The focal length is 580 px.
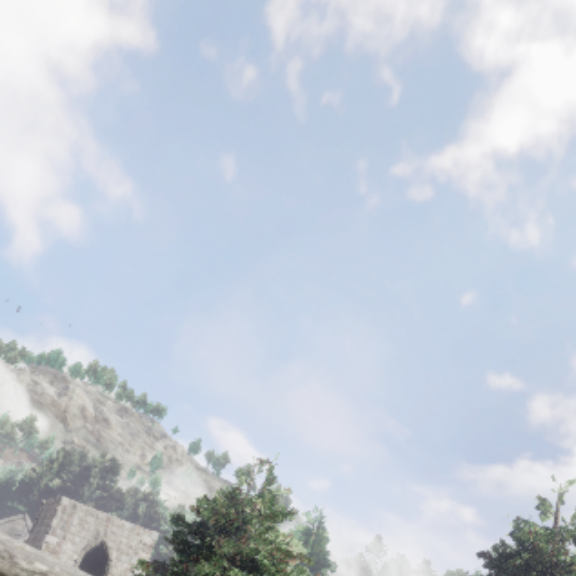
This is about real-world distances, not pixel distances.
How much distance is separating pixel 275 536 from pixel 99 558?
78.3 ft

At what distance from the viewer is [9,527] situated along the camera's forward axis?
46630 mm

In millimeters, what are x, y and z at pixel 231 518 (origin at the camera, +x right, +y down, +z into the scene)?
(-1334, 5592, 13051)

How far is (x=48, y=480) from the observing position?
62762 millimetres

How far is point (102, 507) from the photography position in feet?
199

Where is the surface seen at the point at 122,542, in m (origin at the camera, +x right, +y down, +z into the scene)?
(-9.05, 14.17, 29.02)

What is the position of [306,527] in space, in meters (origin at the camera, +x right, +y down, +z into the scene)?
(1.33, 18.07, 41.20)

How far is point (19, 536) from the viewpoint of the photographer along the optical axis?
1477 inches

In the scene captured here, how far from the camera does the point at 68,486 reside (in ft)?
201

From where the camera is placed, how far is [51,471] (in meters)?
62.5

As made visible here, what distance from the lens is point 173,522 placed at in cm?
1440

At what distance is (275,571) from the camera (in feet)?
41.2

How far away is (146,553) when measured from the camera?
96.9ft
